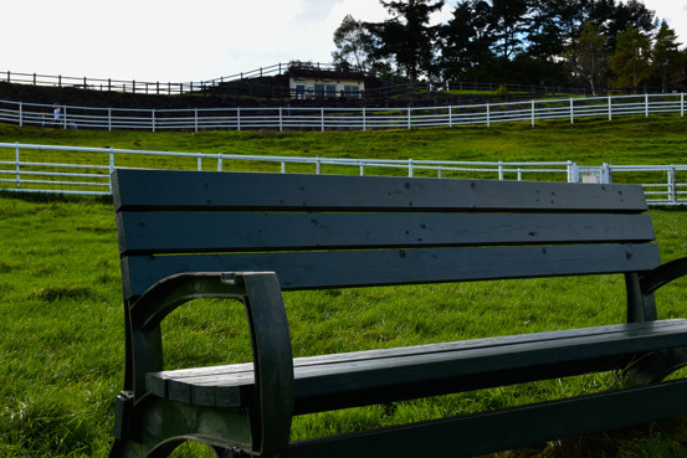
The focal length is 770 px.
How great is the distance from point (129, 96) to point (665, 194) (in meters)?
31.5

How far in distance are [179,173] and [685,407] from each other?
1.85m

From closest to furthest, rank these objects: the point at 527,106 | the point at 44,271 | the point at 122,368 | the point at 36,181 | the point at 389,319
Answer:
the point at 122,368 < the point at 389,319 < the point at 44,271 < the point at 36,181 < the point at 527,106

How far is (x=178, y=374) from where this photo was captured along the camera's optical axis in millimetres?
2140

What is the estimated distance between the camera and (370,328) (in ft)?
15.7

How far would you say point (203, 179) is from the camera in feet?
7.68

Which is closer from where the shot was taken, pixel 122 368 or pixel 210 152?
pixel 122 368

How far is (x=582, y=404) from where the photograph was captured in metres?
2.33

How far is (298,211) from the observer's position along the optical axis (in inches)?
100

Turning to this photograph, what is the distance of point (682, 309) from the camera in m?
5.87

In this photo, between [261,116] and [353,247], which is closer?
[353,247]

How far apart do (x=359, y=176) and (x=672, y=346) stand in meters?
1.20

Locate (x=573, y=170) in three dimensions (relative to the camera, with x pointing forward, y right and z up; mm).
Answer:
(16677, 5122, 1302)

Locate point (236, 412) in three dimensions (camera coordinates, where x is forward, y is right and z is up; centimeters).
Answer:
(182, -24, -42)

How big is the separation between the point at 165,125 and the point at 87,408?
38.7 metres

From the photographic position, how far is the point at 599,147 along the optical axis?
91.9 feet

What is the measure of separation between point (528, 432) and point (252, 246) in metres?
0.99

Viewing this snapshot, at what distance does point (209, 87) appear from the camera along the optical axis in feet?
171

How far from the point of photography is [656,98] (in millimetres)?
39955

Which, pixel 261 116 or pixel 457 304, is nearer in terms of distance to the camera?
pixel 457 304

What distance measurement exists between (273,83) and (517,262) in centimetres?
5882

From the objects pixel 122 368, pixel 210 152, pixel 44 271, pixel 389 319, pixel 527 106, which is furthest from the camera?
pixel 527 106

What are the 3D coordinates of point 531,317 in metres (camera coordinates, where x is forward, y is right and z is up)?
(5.22, 1.30, -0.61)
